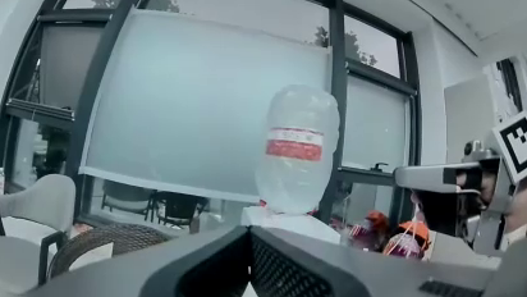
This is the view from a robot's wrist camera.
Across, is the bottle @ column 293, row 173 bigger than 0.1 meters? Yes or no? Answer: yes
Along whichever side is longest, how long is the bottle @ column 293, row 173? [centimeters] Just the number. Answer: 43.1
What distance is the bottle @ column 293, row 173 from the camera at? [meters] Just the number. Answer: 0.601
